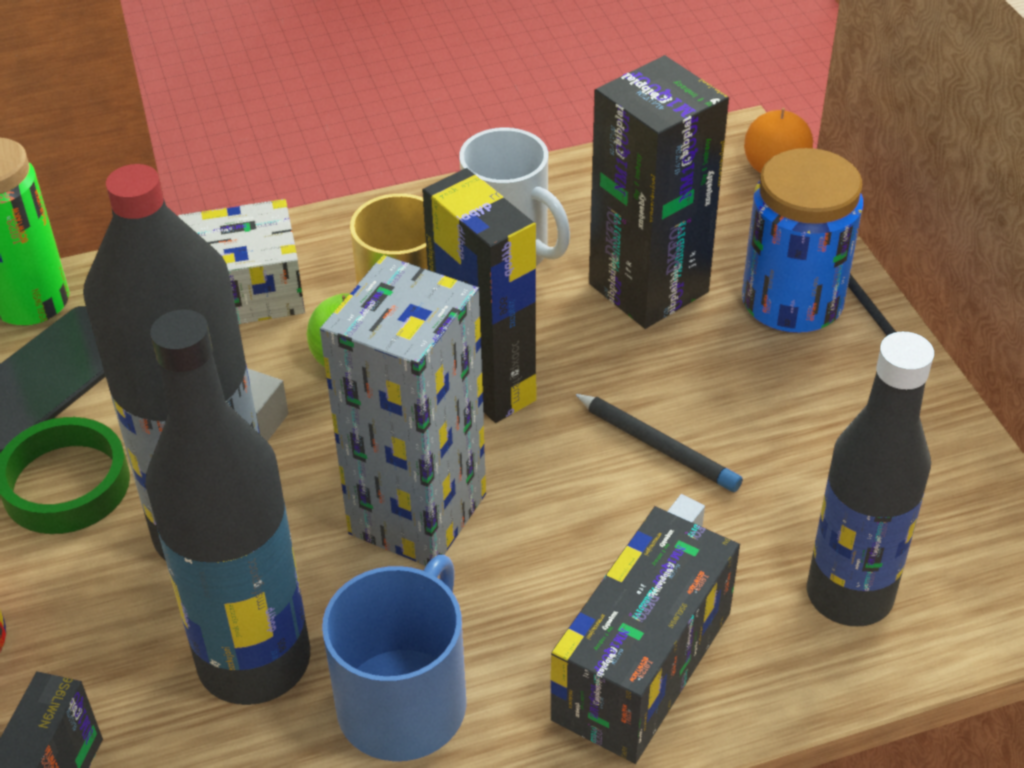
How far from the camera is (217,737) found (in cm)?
100.6

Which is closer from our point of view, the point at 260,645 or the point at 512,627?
the point at 260,645

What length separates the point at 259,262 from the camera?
4.049ft

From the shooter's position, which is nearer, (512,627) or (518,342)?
(512,627)

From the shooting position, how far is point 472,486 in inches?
43.71

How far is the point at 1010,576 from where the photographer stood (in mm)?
1086

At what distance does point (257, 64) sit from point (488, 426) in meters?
2.091

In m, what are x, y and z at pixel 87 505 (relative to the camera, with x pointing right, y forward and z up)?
(-0.299, 1.113, -0.086)

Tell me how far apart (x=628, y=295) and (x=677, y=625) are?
1.186 ft

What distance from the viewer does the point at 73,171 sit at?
2492 mm

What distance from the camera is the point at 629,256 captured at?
1.228m

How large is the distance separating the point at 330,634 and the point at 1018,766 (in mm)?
777

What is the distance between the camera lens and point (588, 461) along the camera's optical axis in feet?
3.820

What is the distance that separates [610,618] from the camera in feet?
3.189

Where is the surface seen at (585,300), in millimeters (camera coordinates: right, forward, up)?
(60, 1285, 68)

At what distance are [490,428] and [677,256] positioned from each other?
7.89 inches

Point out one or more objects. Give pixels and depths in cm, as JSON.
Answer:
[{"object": "box", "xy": [643, 633], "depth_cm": 96.4}]

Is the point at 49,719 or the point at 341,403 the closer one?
the point at 49,719
